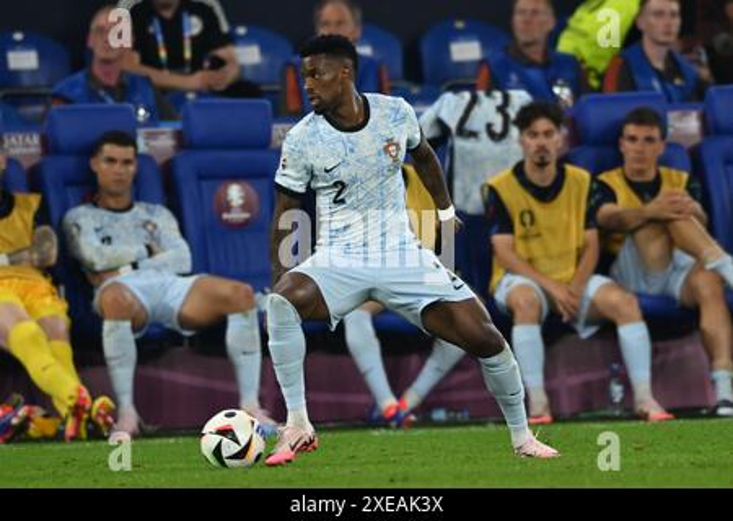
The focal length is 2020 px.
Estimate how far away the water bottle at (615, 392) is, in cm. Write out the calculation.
Edge pixels: (616, 362), (616, 415)
Actual size ≈ 30.8 cm
Apparent size = 415 - 362 = 53 px
Distance = focal length * actual size / apparent size = 2020 * 30.8 / 53 = 1173.9 cm
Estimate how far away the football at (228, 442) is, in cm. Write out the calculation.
Edge pixels: (199, 440), (265, 440)
Actual size ≈ 26.0 cm
Apparent size = 265 - 199 = 66 px
Distance = focal length * actual size / apparent size = 2020 * 26.0 / 66 = 795.8 cm
